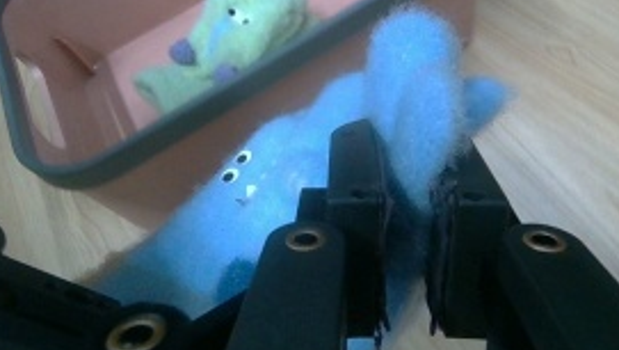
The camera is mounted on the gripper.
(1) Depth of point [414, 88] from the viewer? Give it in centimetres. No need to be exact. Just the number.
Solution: 9
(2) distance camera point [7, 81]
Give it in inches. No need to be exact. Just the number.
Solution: 10
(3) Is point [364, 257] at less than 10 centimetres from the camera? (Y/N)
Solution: Y
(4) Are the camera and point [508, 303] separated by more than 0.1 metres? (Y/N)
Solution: N
